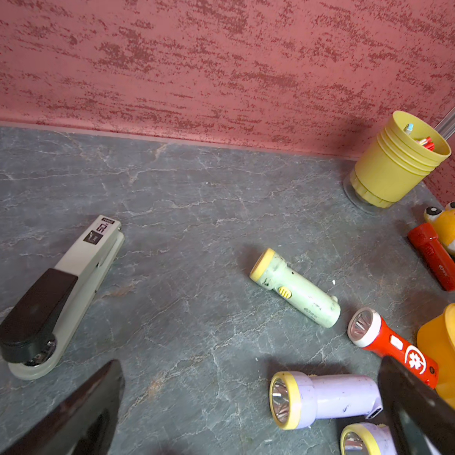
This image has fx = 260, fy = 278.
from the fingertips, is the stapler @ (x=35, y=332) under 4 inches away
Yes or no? no
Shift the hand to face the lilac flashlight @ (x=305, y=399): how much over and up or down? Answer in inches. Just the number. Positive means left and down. (-2.0, +6.1)
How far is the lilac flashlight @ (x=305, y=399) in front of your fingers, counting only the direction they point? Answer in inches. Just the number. 3.3
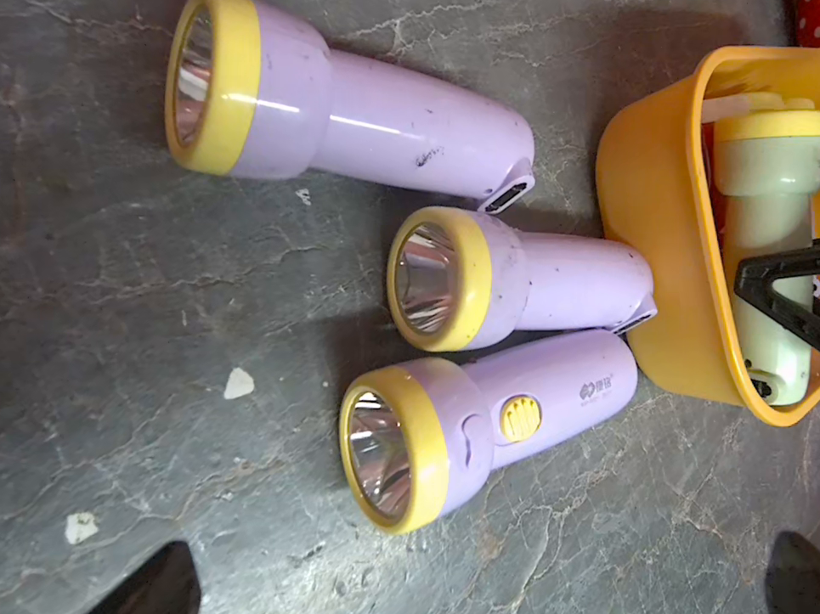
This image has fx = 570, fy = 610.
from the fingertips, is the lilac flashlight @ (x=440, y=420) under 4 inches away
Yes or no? yes
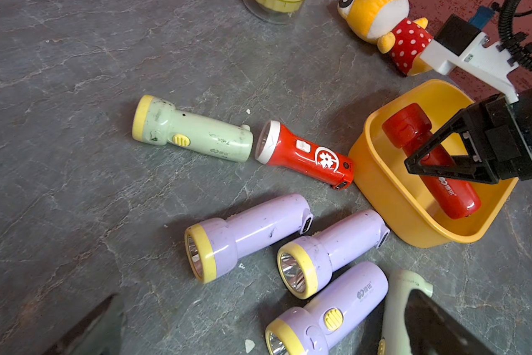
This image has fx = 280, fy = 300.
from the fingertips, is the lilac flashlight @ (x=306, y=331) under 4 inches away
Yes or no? no
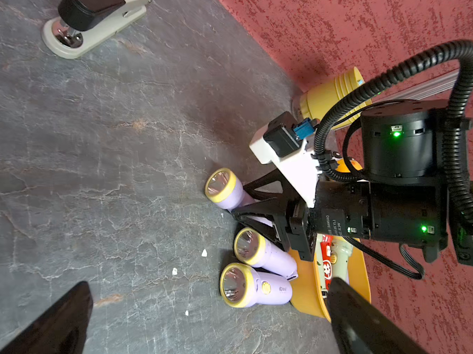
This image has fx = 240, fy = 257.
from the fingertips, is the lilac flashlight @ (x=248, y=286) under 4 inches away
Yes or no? no
